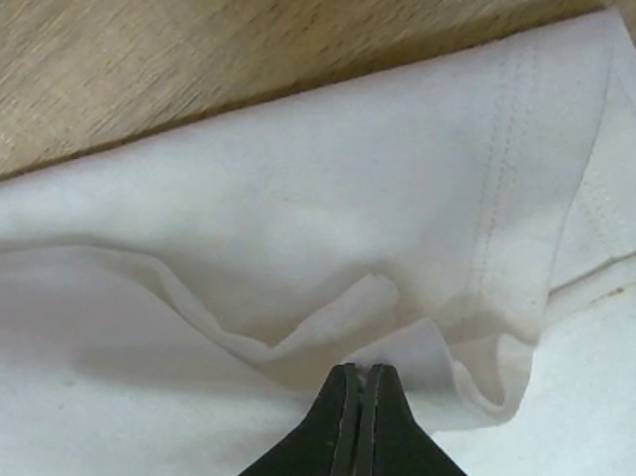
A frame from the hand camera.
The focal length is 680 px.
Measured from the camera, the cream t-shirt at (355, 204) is 166 millimetres away.
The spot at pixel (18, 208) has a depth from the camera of 168 millimetres.
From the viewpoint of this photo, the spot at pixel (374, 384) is 130 millimetres away.
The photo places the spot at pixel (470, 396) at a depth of 179 millimetres.
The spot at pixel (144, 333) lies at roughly 182 millimetres from the camera.
